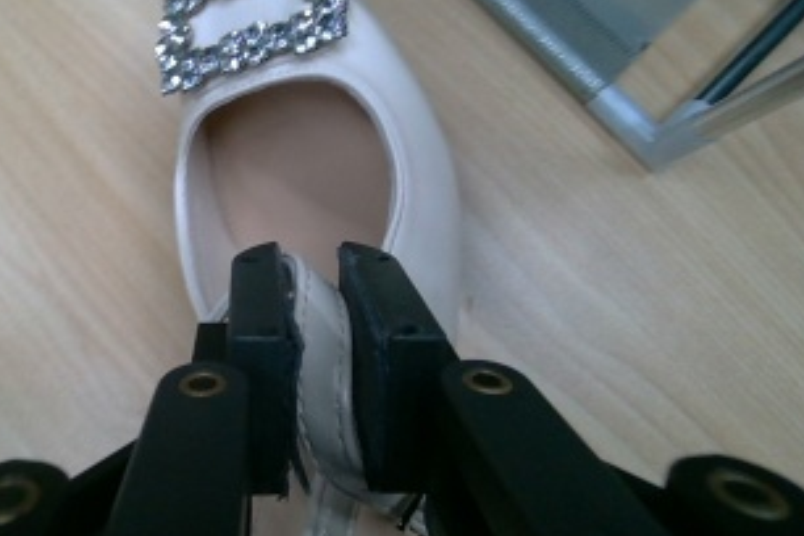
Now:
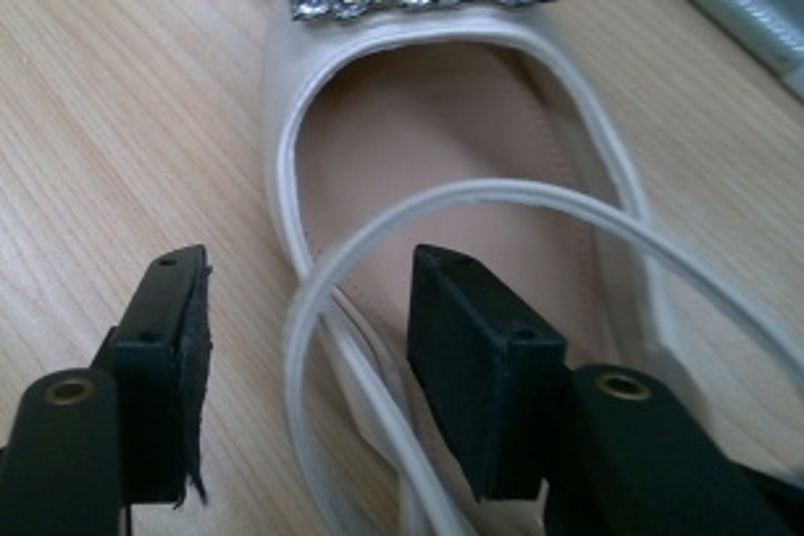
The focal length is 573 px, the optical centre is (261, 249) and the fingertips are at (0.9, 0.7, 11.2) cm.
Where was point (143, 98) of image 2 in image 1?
[121, 119]
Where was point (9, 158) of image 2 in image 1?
[11, 168]
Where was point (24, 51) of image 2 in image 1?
[20, 80]
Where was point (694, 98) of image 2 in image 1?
[529, 118]
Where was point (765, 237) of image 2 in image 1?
[578, 217]
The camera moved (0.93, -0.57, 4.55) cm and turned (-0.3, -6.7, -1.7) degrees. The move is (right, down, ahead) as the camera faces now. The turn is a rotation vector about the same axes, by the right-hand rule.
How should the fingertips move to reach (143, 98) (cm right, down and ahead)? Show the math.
In image 1: (121, 119)
Lens distortion: small
Corrected for the turn = (121, 119) rotated by (0.3, 6.7, 1.7) degrees = (194, 116)
Disparity in x = 194 - 143 = 51 px
Pixels from centre = 194 - 261 = -67 px
Depth = (focal length * move right - pixels from centre * move ahead) / disparity = (573 * 0.93 - (-67) * 4.55) / 51 = (532.89 - (-304.85)) / 51 = 837.74 / 51 = 16.4 cm
Right of the camera = (x - centre x) * depth / focal length = (143 - 261) * 16.4 / 573 = -3.4 cm
Down from the camera = (y - centre y) * depth / focal length = (98 - 249) * 16.4 / 573 = -4.3 cm
Offset = (right, down, depth) - fingertips = (-3.4, -4.3, 16.4) - (0.9, 0.7, 11.2) = (-4.3, -5.0, 5.2) cm
Between the fingers? no
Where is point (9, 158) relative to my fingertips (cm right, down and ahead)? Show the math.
In image 1: (11, 168)
Lens distortion: small
Corrected for the turn = (11, 168) rotated by (0.3, 6.7, 1.7) degrees = (89, 162)
Disparity in x = 89 - 9 = 80 px
Pixels from centre = 89 - 261 = -172 px
Depth = (focal length * move right - pixels from centre * move ahead) / disparity = (573 * 0.93 - (-172) * 4.55) / 80 = (532.89 - (-782.6)) / 80 = 1315.49 / 80 = 16.4 cm
Right of the camera = (x - centre x) * depth / focal length = (9 - 261) * 16.4 / 573 = -7.2 cm
Down from the camera = (y - centre y) * depth / focal length = (158 - 249) * 16.4 / 573 = -2.6 cm
Offset = (right, down, depth) - fingertips = (-7.2, -2.6, 16.4) - (0.9, 0.7, 11.2) = (-8.1, -3.3, 5.2) cm
Between the fingers? no
